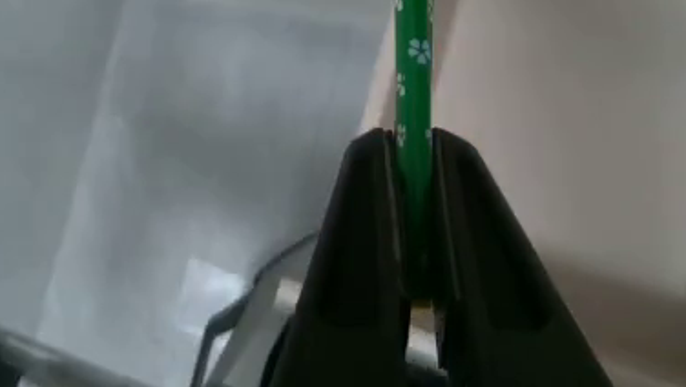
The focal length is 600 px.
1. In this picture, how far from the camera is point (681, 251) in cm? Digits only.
56.5
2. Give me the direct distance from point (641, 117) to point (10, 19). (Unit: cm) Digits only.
107.0
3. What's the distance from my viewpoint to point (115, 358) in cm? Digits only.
134.8
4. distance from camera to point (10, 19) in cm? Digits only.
109.3
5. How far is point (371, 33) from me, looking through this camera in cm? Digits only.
102.5
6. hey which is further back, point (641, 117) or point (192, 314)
point (192, 314)
